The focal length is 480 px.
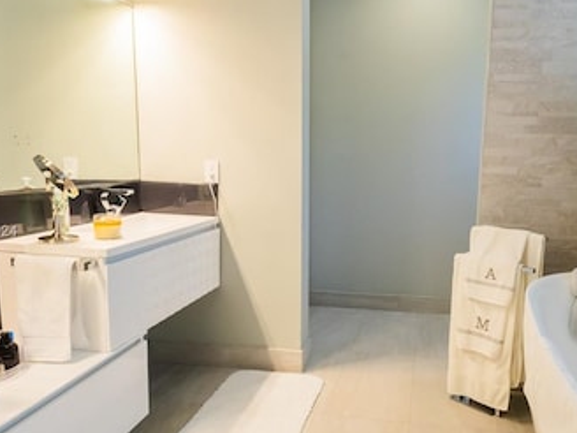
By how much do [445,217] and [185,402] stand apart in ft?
7.14

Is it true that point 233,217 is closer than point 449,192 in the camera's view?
Yes

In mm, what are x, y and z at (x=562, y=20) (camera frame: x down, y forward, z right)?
(-963, 2195, 1348)

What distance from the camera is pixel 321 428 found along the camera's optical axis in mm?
2155

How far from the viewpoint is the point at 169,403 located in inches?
96.6

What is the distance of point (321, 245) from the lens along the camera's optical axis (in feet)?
12.5

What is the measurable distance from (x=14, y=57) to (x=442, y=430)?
2400 millimetres

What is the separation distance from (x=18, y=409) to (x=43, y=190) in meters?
1.03

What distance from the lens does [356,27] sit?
3.49 m

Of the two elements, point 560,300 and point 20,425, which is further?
point 560,300

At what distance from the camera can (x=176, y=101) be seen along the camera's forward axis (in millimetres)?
2744

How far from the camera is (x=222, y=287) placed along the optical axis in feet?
9.18

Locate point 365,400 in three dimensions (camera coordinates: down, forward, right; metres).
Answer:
(0.95, 2.39, 0.41)

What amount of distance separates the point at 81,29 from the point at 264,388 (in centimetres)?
200

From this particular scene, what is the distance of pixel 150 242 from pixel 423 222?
7.03ft

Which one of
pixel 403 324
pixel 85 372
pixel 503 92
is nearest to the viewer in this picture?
pixel 85 372

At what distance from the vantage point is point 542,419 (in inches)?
52.1

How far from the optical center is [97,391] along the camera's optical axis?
175cm

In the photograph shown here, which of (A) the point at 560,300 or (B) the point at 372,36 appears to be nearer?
(A) the point at 560,300

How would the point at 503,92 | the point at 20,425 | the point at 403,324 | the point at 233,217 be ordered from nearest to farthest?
1. the point at 20,425
2. the point at 503,92
3. the point at 233,217
4. the point at 403,324

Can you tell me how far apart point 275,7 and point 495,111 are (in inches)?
49.6

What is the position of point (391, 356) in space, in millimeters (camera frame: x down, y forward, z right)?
(880, 2891, 658)

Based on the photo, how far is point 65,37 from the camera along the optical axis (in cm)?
238
